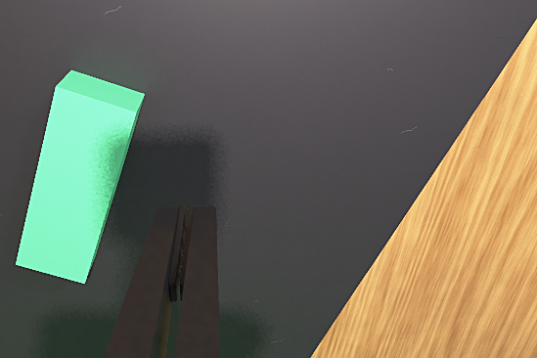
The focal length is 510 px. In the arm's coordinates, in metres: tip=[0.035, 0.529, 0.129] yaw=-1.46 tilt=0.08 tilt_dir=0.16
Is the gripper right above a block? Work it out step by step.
Block: pixel (77, 174)
Going straight down, the gripper lands at: (215, 23)
Gap right in the image: about -0.081 m
Gap up in the image: about -0.083 m
Image right, in the arm's axes = (cos(yaw), sin(yaw)) = (cos(-1.46), sin(-1.46)) = (0.111, -0.994)
Image up, in the arm's axes = (-sin(yaw), cos(yaw)) = (0.994, 0.111)
Move = gap right * image right + gap up * image up = -0.081 * (0.111, -0.994) + (-0.083) * (0.994, 0.111) = (-0.091, 0.071) m
New position = tip + move = (0.035, 0.529) + (-0.091, 0.071) = (-0.056, 0.600) m
Length of the move = sqrt((-0.091)^2 + 0.071^2) = 0.115 m
Lined up (within 0.02 m)? 0.115 >= 0.02, so no
